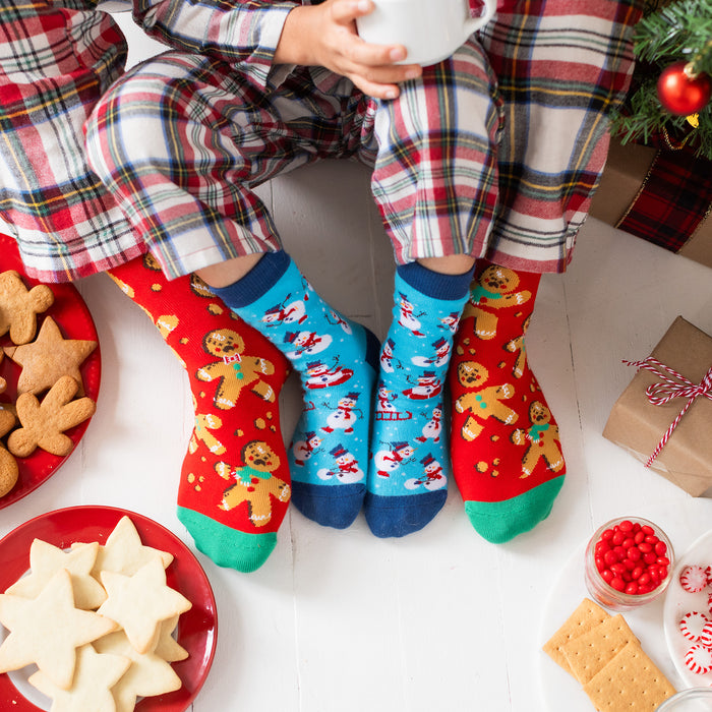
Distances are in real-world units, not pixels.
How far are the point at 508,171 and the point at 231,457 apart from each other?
476mm

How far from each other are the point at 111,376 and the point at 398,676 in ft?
1.83

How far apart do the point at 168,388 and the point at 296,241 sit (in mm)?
288

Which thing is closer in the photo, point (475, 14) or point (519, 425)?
point (475, 14)

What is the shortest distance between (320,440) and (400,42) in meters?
0.53

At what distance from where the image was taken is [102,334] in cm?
105

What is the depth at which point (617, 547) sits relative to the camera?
34.1 inches

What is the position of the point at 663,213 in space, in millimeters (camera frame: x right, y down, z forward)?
(435, -202, 1035)

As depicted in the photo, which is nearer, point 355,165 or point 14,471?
point 14,471

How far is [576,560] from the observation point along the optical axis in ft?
3.07

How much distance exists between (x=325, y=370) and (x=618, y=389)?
0.43 m

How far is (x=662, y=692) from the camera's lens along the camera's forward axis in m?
0.85

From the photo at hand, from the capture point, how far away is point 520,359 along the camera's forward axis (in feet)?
3.19

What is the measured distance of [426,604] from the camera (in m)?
0.94

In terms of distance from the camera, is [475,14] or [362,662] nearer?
[475,14]

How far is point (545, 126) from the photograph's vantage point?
2.45ft

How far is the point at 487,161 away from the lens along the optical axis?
0.74 m

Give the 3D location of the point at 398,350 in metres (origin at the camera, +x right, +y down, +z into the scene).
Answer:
(0.05, -0.01, 0.90)

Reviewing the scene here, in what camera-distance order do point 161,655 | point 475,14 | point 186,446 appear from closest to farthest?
point 475,14 → point 161,655 → point 186,446

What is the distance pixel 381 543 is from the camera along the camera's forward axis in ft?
3.19

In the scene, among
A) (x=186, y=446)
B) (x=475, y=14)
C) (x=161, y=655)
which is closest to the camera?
(x=475, y=14)

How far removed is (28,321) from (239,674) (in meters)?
0.54

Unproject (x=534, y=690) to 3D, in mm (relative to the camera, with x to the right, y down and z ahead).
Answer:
(221, 413, 905)
